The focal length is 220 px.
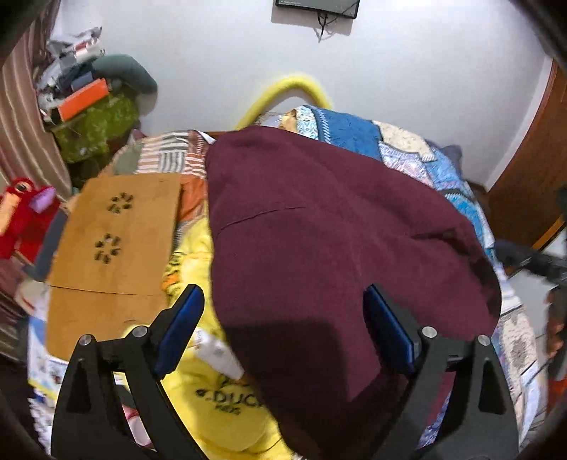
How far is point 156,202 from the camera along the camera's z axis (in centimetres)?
45.6

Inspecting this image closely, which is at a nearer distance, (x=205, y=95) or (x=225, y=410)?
(x=225, y=410)

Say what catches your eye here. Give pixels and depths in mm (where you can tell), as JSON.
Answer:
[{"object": "maroon garment", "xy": [337, 230]}, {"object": "yellow garment", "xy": [220, 400], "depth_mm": 190}]

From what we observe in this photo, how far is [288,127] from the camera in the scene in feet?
1.408

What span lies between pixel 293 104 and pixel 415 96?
2.499 ft

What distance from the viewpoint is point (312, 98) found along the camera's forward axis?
1066mm

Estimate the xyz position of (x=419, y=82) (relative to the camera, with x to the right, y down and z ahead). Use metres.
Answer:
(0.798, -0.866, 0.892)

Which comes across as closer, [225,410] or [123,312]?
[225,410]

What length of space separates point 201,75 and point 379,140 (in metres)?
1.013

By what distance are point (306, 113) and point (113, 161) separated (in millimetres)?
697

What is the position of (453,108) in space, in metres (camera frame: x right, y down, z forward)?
(1.138, -0.809, 0.967)

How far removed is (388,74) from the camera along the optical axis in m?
0.893

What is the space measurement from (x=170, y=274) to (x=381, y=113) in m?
1.354

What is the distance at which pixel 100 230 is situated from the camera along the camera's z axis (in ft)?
1.209

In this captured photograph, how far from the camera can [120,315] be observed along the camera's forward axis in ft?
0.943

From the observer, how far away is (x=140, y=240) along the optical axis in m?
0.389

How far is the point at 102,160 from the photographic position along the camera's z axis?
710 mm

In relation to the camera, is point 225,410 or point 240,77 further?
point 240,77
